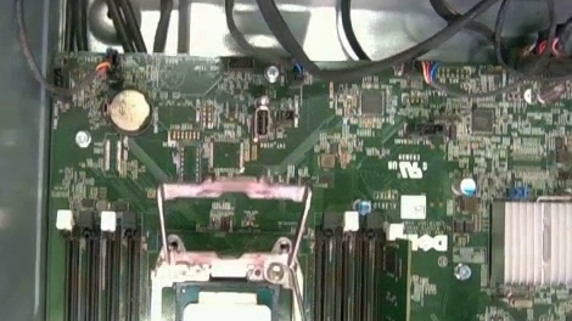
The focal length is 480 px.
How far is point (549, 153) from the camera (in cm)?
25.0
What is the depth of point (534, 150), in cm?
25.0
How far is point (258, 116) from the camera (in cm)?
23.6
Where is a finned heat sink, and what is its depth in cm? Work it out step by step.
Location: (540, 241)
Endpoints: (545, 283), (546, 201)
Apparent span = sqrt((546 - 545)^2 + (283 - 201)^2) = 82 px
True span ≈ 4.1 cm
Distance from the camera = focal length * true span / apparent span = 480 * 4.1 / 82 = 24.0 cm
